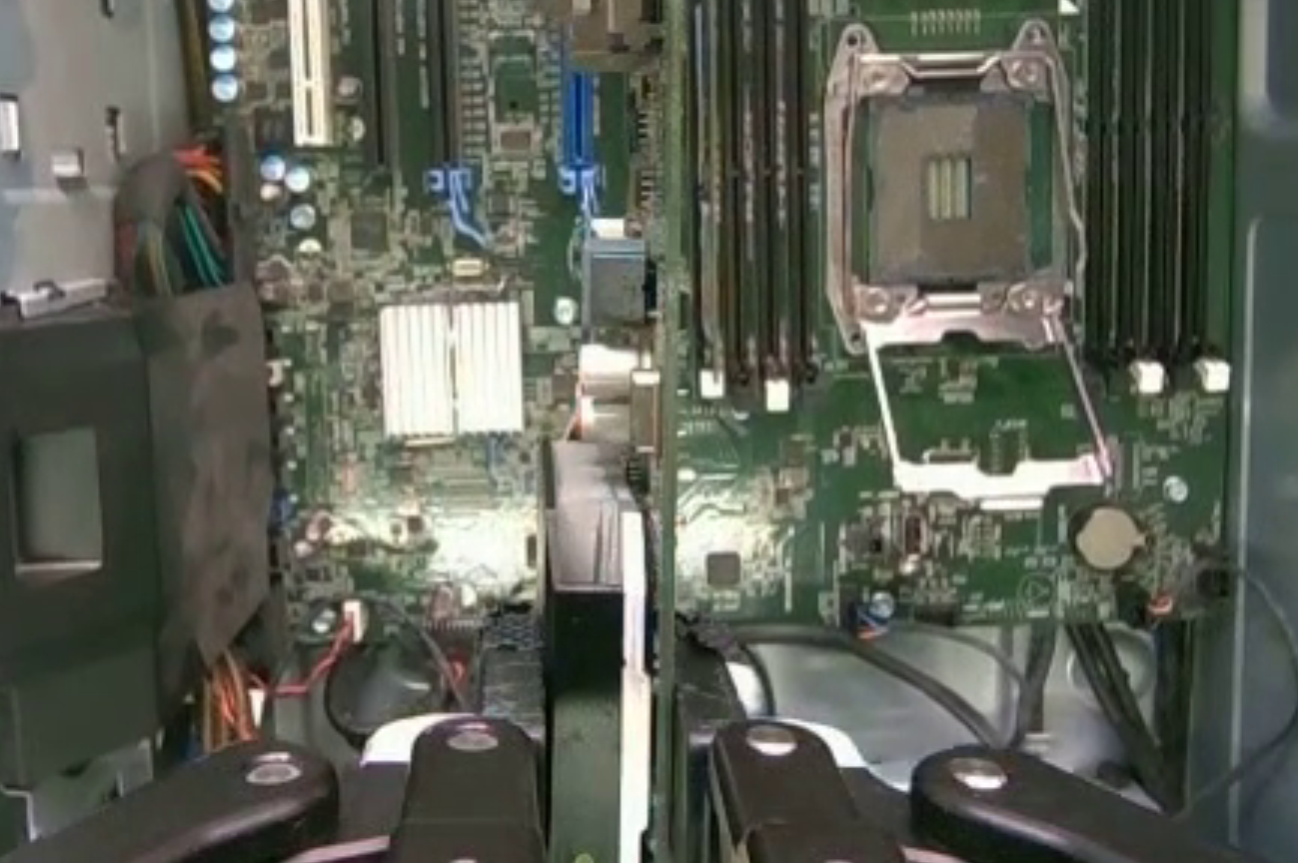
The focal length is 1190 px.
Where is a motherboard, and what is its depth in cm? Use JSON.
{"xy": [936, 82], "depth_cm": 36.6}
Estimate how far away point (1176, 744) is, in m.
0.397
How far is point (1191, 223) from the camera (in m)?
0.368
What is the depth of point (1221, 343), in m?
0.370
